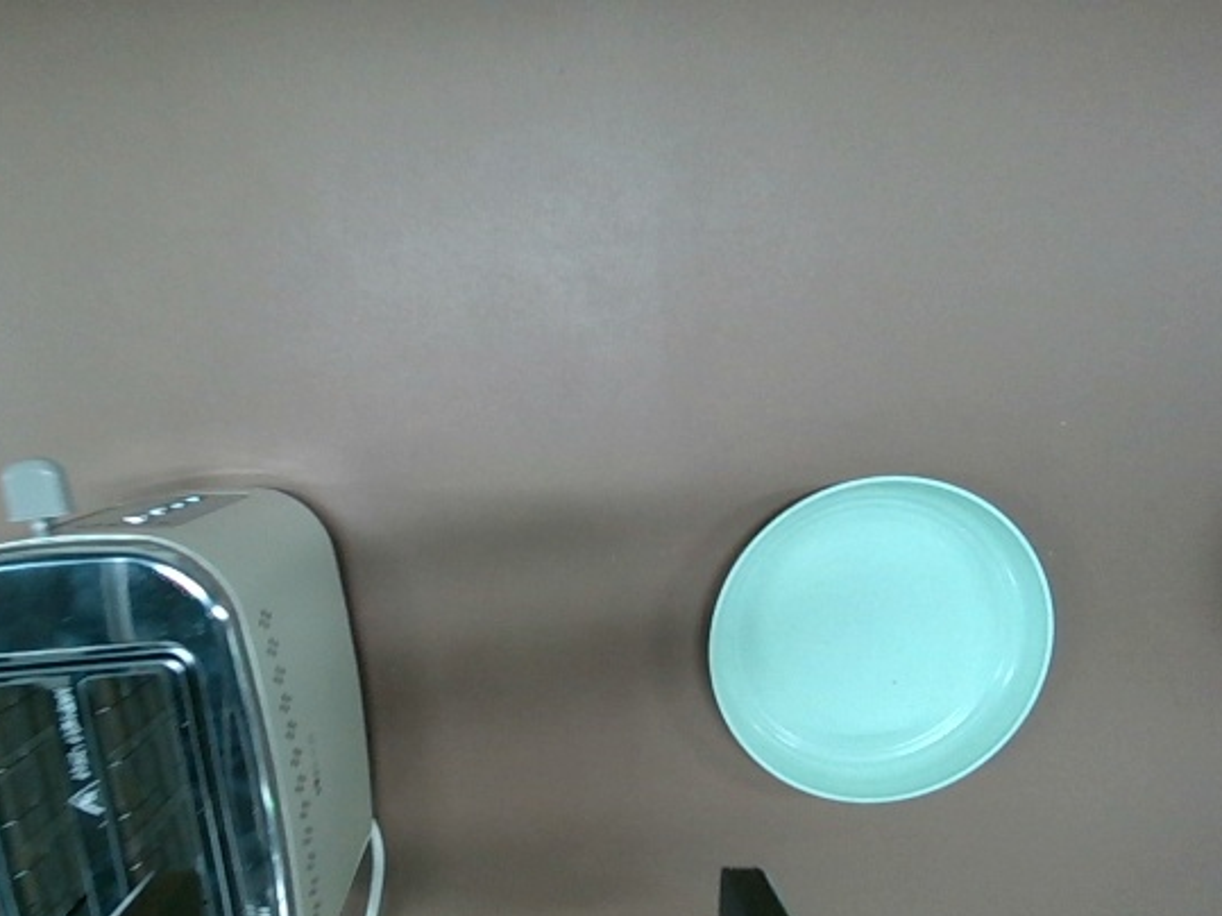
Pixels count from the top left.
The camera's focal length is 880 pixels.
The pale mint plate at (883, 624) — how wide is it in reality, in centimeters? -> About 19.9 centimeters
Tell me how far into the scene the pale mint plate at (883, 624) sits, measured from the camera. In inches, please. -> About 20.6 inches
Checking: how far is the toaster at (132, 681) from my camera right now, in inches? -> About 14.5 inches
